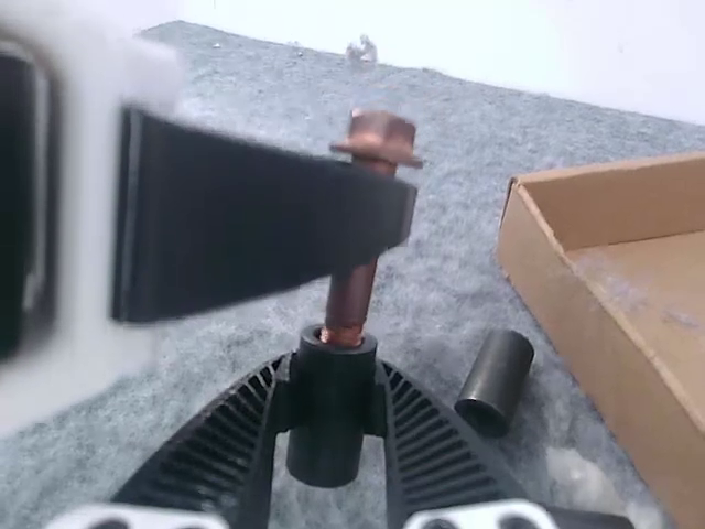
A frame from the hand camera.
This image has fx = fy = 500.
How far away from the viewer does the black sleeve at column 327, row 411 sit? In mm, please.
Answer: 109 mm.
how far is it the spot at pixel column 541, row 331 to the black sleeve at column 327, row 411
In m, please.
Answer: 0.120 m.
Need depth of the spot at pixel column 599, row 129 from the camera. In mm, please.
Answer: 361 mm.
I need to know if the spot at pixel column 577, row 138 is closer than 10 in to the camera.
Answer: No.
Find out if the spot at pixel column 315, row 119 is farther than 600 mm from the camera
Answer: No.
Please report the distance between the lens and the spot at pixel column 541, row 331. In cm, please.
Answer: 19.9 cm.
